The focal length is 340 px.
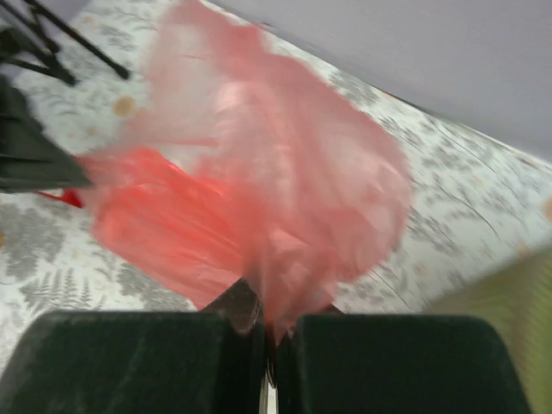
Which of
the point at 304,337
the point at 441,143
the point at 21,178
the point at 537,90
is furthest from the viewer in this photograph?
the point at 441,143

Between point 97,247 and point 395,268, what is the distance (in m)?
0.414

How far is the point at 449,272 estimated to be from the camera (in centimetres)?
39.8

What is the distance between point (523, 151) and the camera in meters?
0.424

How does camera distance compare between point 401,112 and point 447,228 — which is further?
point 401,112

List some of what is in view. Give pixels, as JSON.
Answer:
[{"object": "trash bag", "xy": [260, 191]}]

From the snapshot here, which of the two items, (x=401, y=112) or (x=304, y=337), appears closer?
(x=304, y=337)

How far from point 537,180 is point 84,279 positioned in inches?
24.19

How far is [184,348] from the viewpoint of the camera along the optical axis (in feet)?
0.104

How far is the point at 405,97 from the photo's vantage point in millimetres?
478

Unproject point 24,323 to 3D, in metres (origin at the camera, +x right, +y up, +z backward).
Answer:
(-0.360, -0.161, -0.479)

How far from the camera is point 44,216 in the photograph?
1.728 feet

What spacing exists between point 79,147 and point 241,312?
0.586 meters

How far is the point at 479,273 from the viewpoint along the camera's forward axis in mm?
392

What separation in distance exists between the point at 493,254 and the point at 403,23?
0.291 metres

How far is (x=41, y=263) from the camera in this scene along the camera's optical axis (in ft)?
1.648

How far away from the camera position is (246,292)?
0.303 ft

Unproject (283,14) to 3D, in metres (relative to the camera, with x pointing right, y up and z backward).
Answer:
(0.011, 0.298, -0.510)
